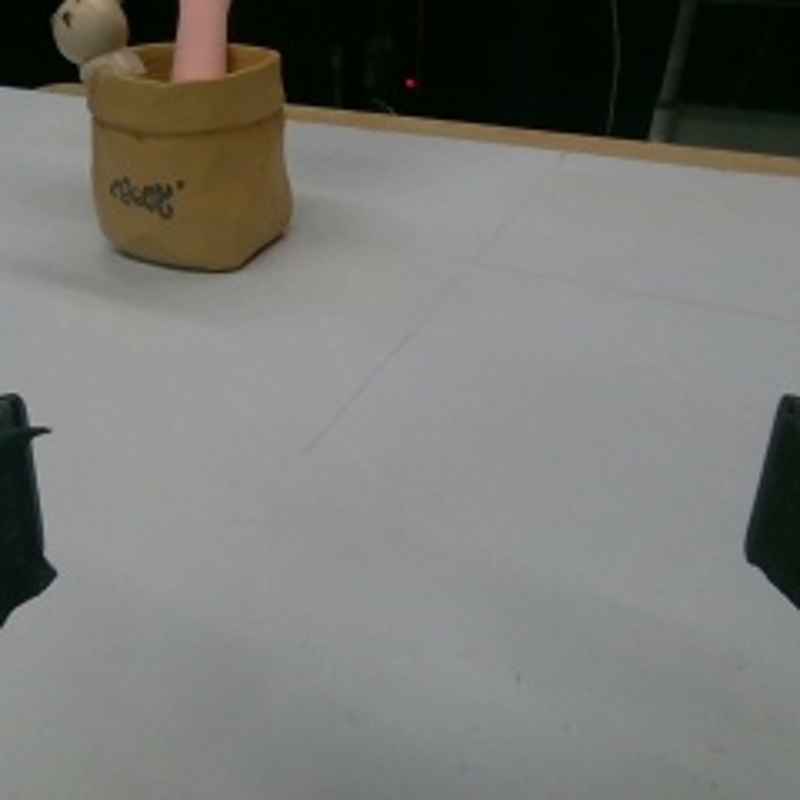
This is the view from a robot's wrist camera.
Operator: Width across the small tan pot at x=191, y=155, please. Give it in cm.
Robot: Approximately 7.6 cm
Operator: What's the camera's distance to the small tan pot at x=191, y=155, in cm?
Robot: Approximately 27.1 cm
